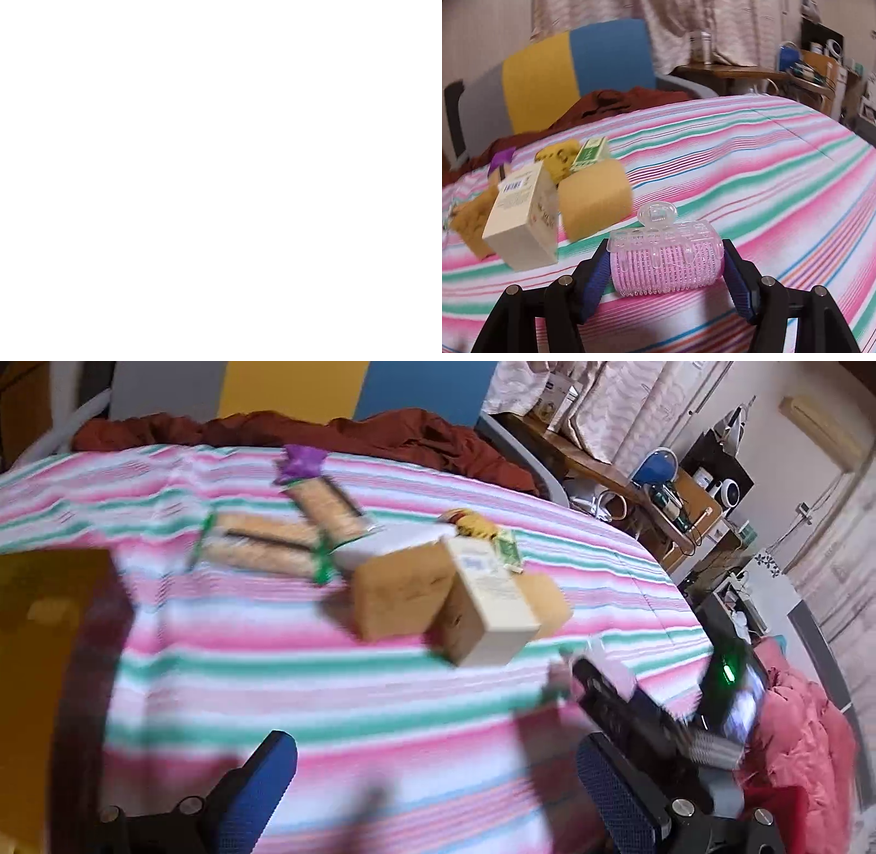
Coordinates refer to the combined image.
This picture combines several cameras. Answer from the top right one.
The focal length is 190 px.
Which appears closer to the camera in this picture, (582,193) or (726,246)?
(726,246)

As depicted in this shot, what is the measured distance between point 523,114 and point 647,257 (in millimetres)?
981

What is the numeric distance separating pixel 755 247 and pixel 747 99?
1.398 feet

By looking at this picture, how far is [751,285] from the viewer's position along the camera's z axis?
6.8 cm

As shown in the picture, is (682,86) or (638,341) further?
(682,86)

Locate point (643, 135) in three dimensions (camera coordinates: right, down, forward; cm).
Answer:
(-2.6, -6.6, 30.8)

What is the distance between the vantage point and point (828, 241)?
4.47 inches

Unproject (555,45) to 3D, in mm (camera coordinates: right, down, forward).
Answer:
(-500, -635, 677)

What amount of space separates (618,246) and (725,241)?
64 mm

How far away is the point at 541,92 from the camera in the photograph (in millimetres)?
734

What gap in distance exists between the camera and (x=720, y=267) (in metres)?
0.098

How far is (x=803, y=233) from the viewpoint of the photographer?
0.419ft

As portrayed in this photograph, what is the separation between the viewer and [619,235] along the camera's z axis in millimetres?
112

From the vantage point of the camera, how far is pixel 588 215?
0.152 metres

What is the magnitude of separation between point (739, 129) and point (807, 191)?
16.0cm

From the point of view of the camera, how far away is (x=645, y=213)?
136 millimetres

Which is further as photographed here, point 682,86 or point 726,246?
point 682,86
